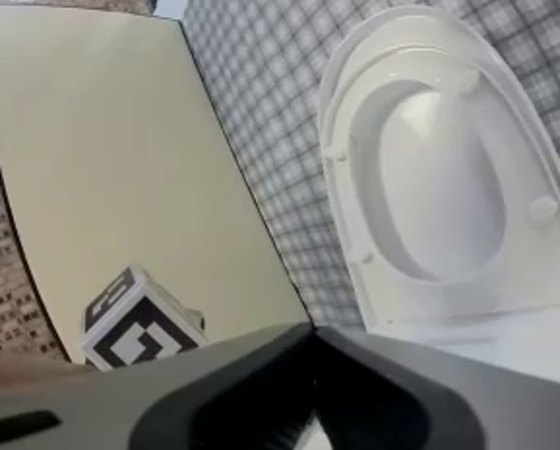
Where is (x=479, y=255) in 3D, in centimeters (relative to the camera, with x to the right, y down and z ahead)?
(30.3, 5.4, 39.3)

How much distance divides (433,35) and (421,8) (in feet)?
0.198

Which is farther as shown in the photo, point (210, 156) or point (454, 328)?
point (210, 156)

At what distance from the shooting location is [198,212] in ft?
3.607

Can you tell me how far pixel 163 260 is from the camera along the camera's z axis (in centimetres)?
97.6

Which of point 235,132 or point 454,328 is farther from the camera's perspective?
point 235,132

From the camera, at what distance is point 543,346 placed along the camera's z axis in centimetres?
28.6

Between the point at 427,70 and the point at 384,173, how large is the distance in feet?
0.645

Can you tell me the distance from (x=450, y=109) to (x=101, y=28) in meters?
1.300

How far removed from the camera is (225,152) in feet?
4.058

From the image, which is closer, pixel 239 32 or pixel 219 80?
pixel 239 32

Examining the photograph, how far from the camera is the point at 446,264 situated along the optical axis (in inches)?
17.27

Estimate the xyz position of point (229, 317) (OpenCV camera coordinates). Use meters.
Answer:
(-0.188, 0.344, 1.085)

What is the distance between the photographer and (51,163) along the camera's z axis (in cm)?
78.4

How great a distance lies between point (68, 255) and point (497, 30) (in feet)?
3.957

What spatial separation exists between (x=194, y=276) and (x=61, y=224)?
46.7 centimetres

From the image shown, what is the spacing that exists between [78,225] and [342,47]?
34.45 inches

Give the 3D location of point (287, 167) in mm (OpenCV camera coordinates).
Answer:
(26, -200, 1011)

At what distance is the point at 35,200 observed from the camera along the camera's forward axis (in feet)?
2.437

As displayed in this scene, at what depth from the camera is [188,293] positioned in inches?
39.65

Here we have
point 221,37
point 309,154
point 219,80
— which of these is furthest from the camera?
point 219,80

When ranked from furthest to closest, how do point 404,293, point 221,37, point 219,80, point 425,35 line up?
point 219,80 → point 221,37 → point 404,293 → point 425,35

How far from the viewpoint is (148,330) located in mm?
199
